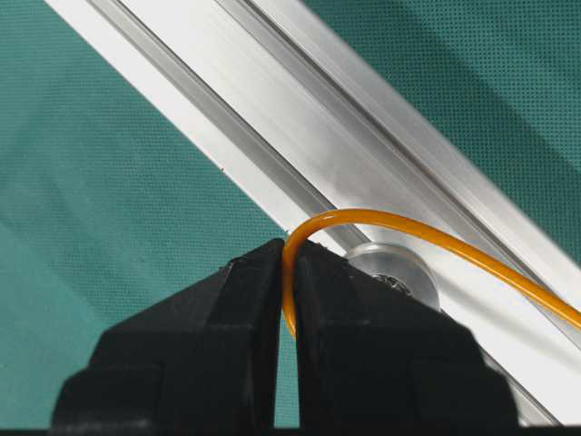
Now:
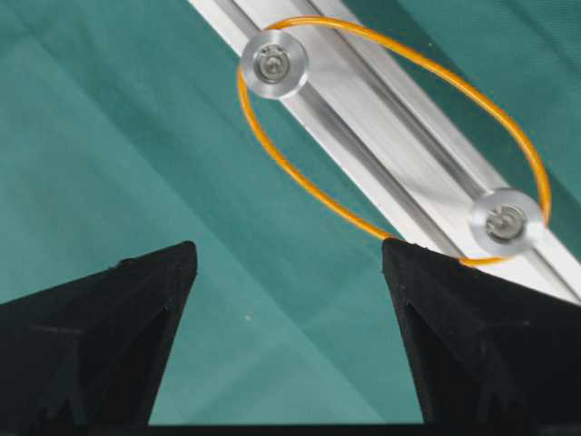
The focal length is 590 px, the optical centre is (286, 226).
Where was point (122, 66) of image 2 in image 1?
[119, 233]
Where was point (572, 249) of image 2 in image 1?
out of view
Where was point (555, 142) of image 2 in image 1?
out of view
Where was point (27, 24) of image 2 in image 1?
out of view
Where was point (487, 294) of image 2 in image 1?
on the gripper
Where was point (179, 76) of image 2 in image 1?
[206, 248]
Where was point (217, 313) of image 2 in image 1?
out of view
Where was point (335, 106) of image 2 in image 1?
[467, 319]
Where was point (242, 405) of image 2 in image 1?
out of view
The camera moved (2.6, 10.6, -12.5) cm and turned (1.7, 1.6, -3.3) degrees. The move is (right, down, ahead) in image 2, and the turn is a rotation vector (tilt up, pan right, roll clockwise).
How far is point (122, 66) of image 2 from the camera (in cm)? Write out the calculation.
Same point in image 1: (119, 233)
Lens distortion: small
Without the rotation = (119, 233) rotated by (-1.7, -1.6, 3.3) degrees = (100, 240)
Shift in y = 240 - 66 = 174 px
Pixels from centre = 240 - 226 = 14 px
Depth = (focal length * move down - pixels from centre * move ahead) / shift = (590 * 10.6 - 14 * (-12.5)) / 174 = (6254 - (-175)) / 174 = 6429 / 174 = 36.9 cm
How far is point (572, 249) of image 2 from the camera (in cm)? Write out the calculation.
Same point in image 1: out of view, so can't triangulate
Depth: about 33.8 cm
